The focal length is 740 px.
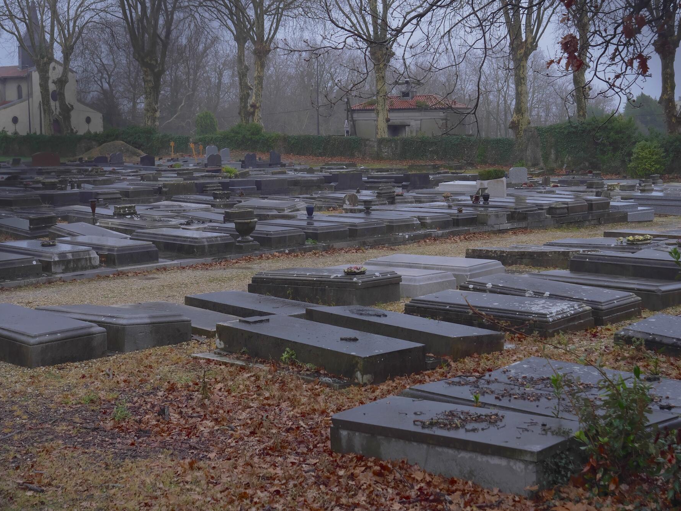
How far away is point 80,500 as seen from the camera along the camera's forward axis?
130 inches

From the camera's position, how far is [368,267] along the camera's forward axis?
886 cm

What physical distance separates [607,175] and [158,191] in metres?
21.6

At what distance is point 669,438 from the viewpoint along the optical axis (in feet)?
10.1

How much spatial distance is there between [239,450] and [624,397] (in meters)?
2.00

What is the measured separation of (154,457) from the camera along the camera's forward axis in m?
3.88

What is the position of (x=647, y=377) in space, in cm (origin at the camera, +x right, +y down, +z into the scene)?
(175, 70, 420)

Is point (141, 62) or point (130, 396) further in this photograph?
point (141, 62)

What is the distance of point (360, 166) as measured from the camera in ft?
131

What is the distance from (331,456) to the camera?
12.3 feet

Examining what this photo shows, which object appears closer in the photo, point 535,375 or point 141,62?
point 535,375

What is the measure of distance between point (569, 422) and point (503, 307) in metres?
3.01

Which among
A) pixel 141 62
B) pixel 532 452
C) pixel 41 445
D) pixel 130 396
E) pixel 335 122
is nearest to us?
pixel 532 452

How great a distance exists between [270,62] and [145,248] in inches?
2583

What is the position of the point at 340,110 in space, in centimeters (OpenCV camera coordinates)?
(4, -1562, 7950)

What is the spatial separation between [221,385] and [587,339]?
10.0 feet

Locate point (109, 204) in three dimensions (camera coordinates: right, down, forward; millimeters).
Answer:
(-5670, -1250, 18168)

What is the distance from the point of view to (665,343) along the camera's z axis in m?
5.55

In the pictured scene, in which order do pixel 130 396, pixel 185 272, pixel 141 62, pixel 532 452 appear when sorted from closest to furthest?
pixel 532 452 < pixel 130 396 < pixel 185 272 < pixel 141 62

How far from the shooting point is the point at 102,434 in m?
4.23

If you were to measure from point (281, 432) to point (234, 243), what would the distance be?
8164mm

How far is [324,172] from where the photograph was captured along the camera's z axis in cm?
3035

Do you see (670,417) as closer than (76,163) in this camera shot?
Yes
